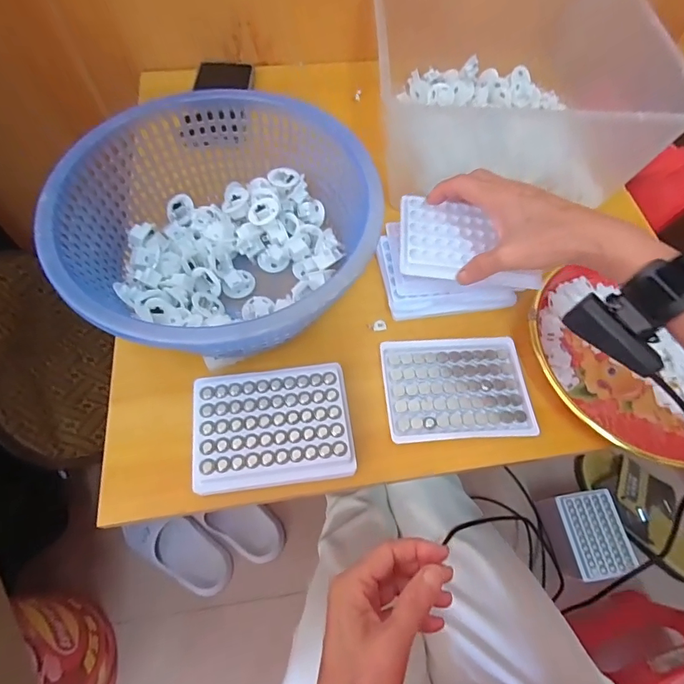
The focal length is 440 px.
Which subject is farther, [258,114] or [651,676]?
[651,676]

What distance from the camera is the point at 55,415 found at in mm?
717

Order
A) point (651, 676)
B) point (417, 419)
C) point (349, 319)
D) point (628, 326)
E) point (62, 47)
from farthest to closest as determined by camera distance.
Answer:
point (62, 47) → point (651, 676) → point (349, 319) → point (417, 419) → point (628, 326)

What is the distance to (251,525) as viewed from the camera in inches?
30.35

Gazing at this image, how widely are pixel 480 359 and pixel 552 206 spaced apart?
0.497 feet

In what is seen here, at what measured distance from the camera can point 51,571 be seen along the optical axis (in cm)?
68.2

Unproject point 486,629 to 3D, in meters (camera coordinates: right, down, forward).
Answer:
(0.139, 0.277, 0.420)

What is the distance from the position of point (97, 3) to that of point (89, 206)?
36.0cm

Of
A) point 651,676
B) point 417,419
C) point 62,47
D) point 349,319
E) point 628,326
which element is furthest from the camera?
point 62,47

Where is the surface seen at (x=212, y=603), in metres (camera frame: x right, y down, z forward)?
(-0.261, 0.528, 0.879)

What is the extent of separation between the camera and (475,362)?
16.22 inches

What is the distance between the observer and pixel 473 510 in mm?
550

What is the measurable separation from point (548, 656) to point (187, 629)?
0.70m

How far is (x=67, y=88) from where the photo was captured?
2.113ft

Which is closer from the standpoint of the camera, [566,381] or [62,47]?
[566,381]

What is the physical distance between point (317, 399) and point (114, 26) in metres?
0.59

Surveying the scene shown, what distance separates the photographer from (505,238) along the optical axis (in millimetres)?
337

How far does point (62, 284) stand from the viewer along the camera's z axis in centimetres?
31.8

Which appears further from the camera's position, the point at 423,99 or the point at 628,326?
the point at 423,99

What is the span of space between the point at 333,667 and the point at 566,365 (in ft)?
1.04

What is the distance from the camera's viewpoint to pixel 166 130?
17.05 inches

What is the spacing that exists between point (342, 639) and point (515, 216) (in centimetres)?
30.7

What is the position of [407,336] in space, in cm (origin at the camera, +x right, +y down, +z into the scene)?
(7.1, -0.6, 47.4)
